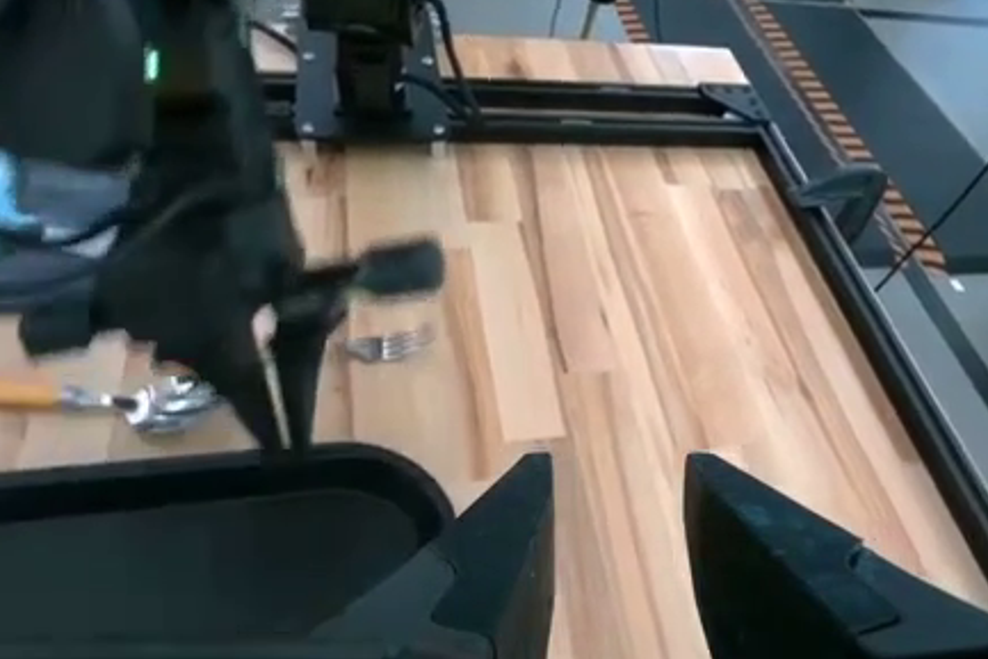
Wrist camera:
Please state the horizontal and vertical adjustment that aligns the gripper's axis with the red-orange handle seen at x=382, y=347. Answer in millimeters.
Left 133 mm; down 118 mm
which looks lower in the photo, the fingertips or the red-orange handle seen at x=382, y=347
The fingertips
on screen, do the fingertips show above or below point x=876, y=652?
Above
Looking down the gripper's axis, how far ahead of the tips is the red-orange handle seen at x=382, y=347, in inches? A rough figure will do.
15 in
